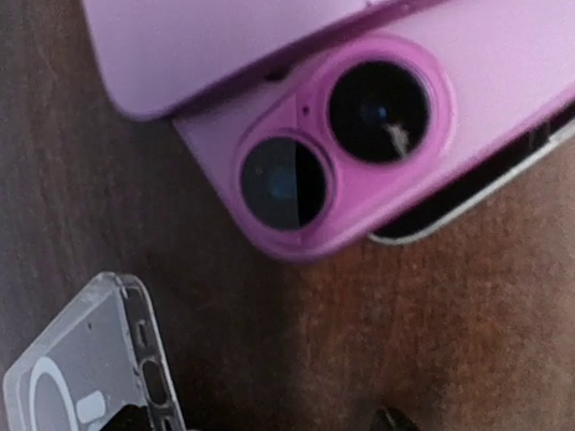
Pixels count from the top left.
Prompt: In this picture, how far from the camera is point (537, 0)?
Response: ~1.6 inches

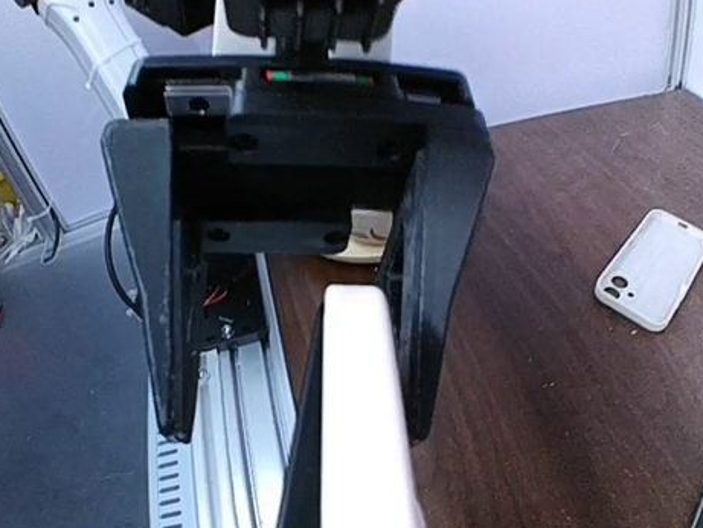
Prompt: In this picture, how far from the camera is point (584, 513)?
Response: ~11.6 inches

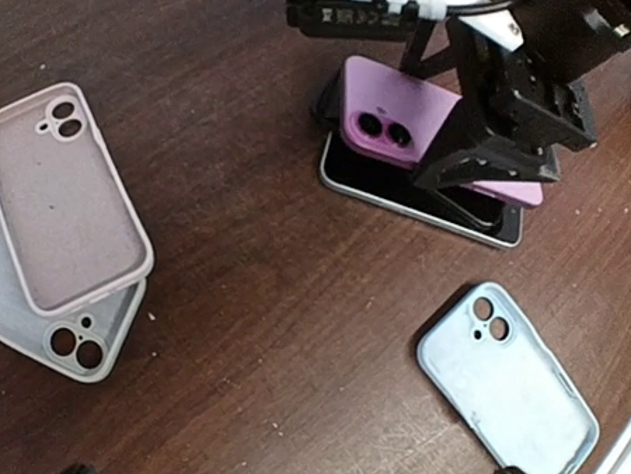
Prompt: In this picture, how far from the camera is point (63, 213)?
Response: ~9.7 inches

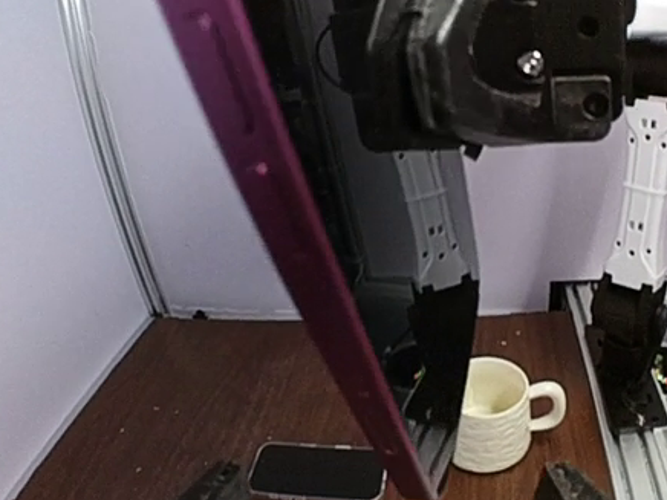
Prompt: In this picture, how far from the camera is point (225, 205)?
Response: ~32.7 inches

